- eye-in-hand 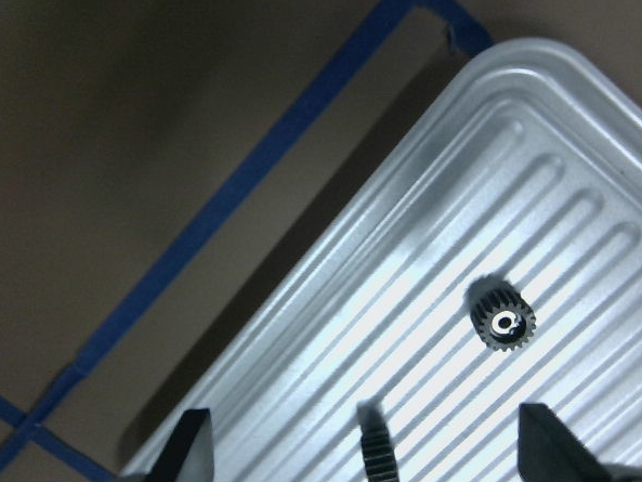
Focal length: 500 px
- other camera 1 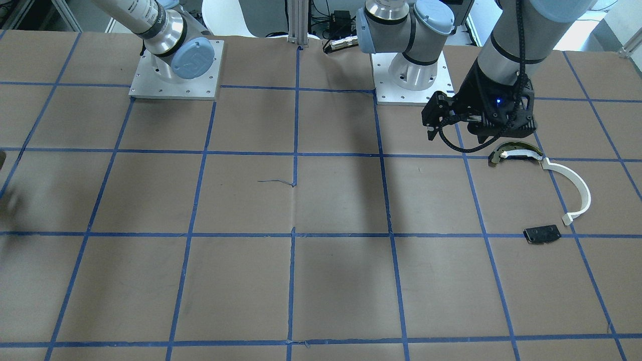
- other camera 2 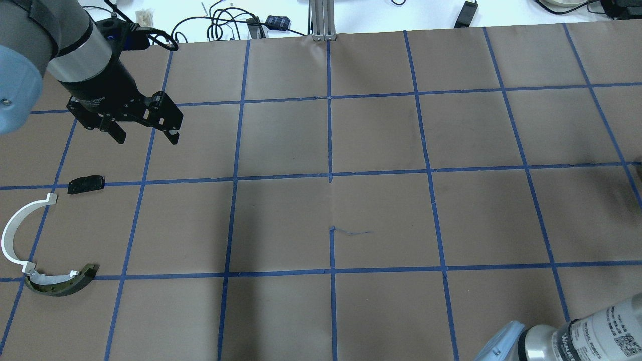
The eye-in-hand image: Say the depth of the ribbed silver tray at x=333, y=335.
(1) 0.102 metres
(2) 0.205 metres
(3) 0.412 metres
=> 2
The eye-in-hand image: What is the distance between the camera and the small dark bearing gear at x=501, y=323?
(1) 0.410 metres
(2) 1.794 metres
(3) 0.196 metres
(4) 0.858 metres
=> 3
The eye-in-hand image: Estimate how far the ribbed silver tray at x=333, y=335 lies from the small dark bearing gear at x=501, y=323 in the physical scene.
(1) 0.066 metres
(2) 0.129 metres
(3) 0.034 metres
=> 1
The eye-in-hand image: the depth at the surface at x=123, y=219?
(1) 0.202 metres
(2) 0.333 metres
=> 1
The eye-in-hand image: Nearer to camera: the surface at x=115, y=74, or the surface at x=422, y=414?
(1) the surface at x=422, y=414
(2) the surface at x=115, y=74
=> 2
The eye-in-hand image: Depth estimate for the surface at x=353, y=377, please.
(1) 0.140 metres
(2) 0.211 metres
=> 2
